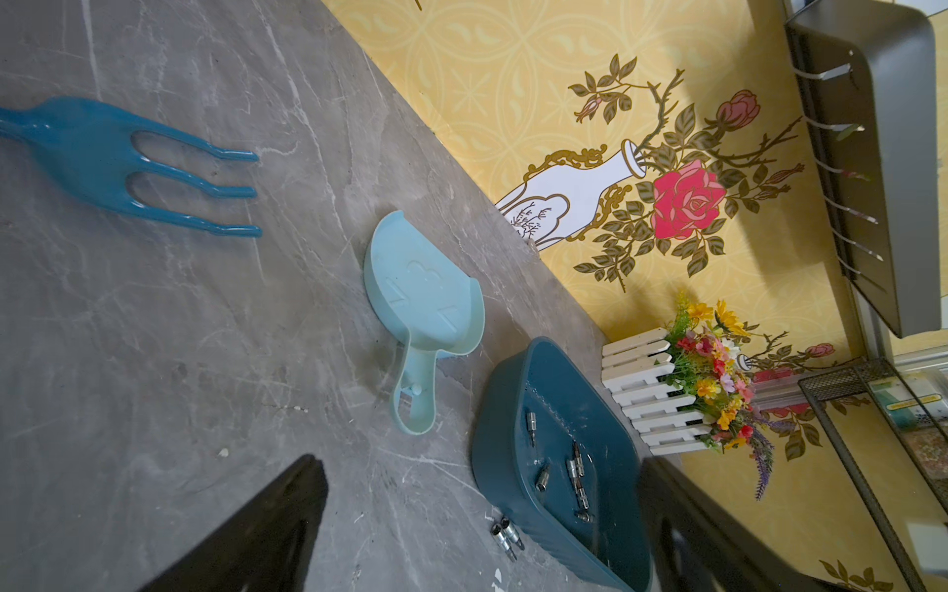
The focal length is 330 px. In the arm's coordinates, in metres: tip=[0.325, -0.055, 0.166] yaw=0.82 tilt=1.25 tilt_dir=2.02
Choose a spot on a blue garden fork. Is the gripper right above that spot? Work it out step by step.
Blue garden fork: at (103, 159)
Spot straight below the gripper: (266, 506)
Offset right in the picture ≈ -0.138 m
Offset up in the picture ≈ 0.146 m
Picture right, in the arm's axes = (cos(yaw), sin(yaw)) = (cos(0.82), sin(0.82)) = (0.682, 0.731)
Picture up, in the arm's axes = (-sin(yaw), cos(yaw)) = (-0.731, 0.682)
Move = offset right × picture right + offset up × picture up = -0.138 × (0.682, 0.731) + 0.146 × (-0.731, 0.682) = (-0.201, -0.001) m
New position = tip + move = (0.325, -0.055) + (-0.201, -0.001) = (0.124, -0.056) m
Distance to move = √((-0.201)² + (-0.001)²) = 0.201 m
Lined up (within 0.02 m)? 0.201 ≥ 0.02, so no
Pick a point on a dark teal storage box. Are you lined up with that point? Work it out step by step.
Dark teal storage box: at (564, 391)
Spot straight below the gripper: (266, 506)
Offset right in the picture ≈ 0.292 m
Offset up in the picture ≈ 0.124 m
Picture right, in the arm's axes = (cos(yaw), sin(yaw)) = (cos(0.82), sin(0.82)) = (0.682, 0.731)
Picture up, in the arm's axes = (-sin(yaw), cos(yaw)) = (-0.731, 0.682)
Move = offset right × picture right + offset up × picture up = 0.292 × (0.682, 0.731) + 0.124 × (-0.731, 0.682) = (0.109, 0.298) m
New position = tip + move = (0.325, -0.055) + (0.109, 0.298) = (0.434, 0.243) m
Distance to move = √(0.109² + 0.298²) = 0.317 m
Lined up (within 0.02 m)? 0.317 ≥ 0.02, so no
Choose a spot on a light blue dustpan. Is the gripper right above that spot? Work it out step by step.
Light blue dustpan: at (426, 301)
Spot straight below the gripper: (266, 506)
Offset right in the picture ≈ 0.094 m
Offset up in the picture ≈ 0.173 m
Picture right, in the arm's axes = (cos(yaw), sin(yaw)) = (cos(0.82), sin(0.82)) = (0.682, 0.731)
Picture up, in the arm's axes = (-sin(yaw), cos(yaw)) = (-0.731, 0.682)
Move = offset right × picture right + offset up × picture up = 0.094 × (0.682, 0.731) + 0.173 × (-0.731, 0.682) = (-0.062, 0.187) m
New position = tip + move = (0.325, -0.055) + (-0.062, 0.187) = (0.263, 0.132) m
Distance to move = √((-0.062)² + 0.187²) = 0.197 m
Lined up (within 0.02 m)? 0.197 ≥ 0.02, so no
